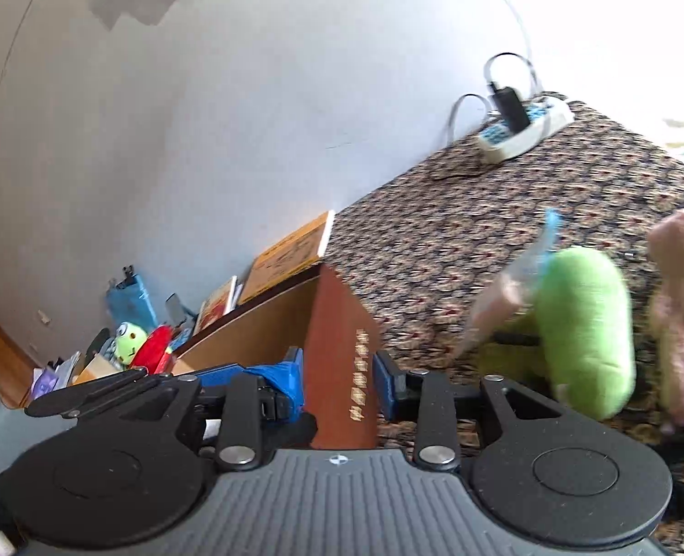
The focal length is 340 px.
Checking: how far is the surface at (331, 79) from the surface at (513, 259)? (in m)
Estimated: 0.508 m.
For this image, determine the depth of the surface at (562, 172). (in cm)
Its depth is about 36.3 cm.
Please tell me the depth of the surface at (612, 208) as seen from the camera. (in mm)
Around 273 mm.
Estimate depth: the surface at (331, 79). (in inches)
23.7 in or so.
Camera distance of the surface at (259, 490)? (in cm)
4.7 cm.
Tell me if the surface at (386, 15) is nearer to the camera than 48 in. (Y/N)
Y.
